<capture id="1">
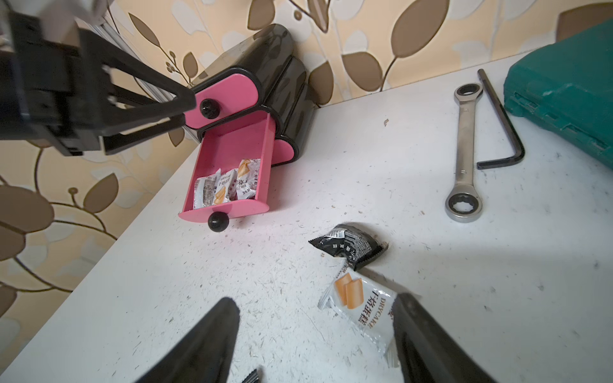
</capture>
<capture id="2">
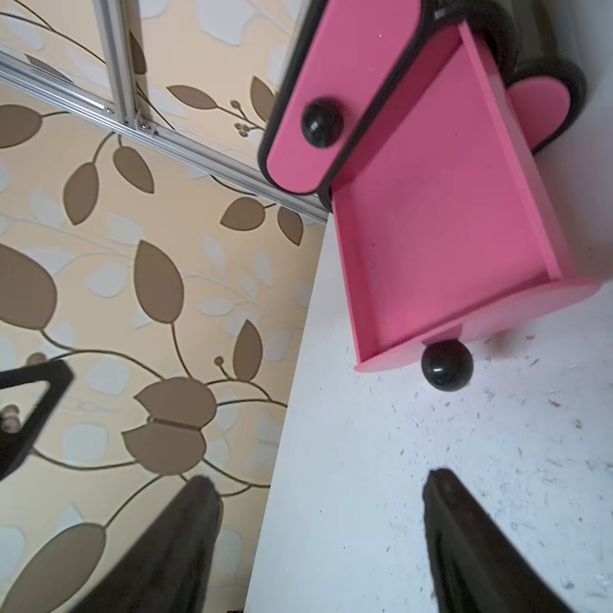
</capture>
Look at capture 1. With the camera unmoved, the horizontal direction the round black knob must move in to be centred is right.
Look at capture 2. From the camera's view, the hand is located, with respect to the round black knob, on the left.
